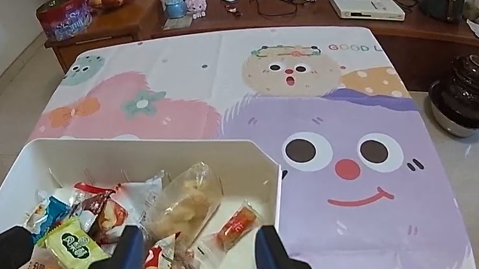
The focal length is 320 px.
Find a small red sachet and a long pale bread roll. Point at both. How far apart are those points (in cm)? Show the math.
Small red sachet: at (237, 225), depth ≈ 32.3 cm
Long pale bread roll: at (187, 204), depth ≈ 31.3 cm
Gap in the image plane ≈ 5.6 cm
Depth gap = 32.3 − 31.3 = 1.0 cm
Distance = √(gap in the image plane² + depth gap²) = √(5.6² + 1.0²) = 5.7 cm
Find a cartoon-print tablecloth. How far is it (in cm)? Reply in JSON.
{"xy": [354, 209], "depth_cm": 32.6}
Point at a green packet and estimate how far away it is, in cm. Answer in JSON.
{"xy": [76, 248], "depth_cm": 26.0}
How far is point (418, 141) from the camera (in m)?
0.36
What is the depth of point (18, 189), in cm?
35.5
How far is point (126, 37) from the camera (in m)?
1.26
